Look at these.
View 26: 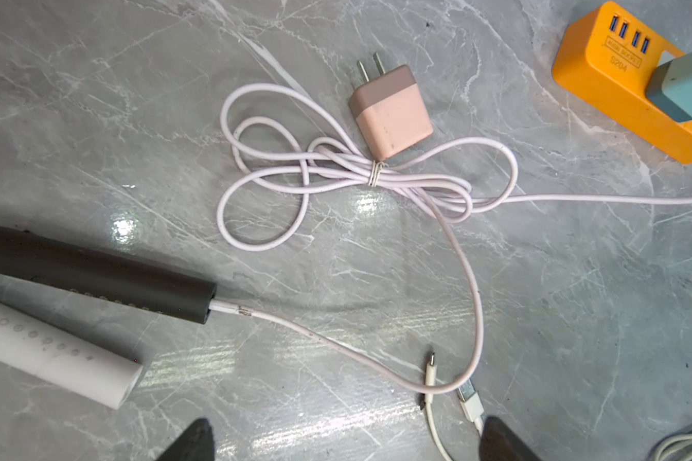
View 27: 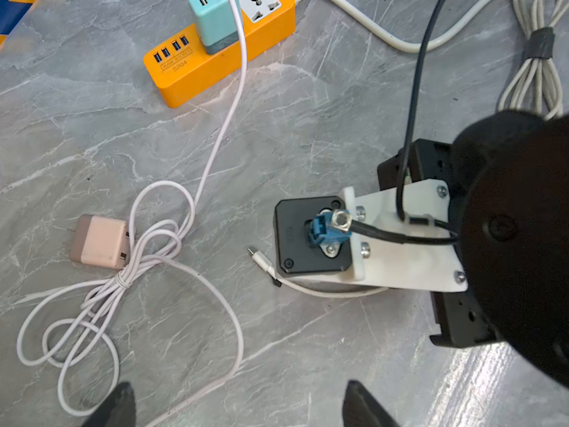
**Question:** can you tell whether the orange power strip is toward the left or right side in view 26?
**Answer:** right

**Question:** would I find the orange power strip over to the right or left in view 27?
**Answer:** left

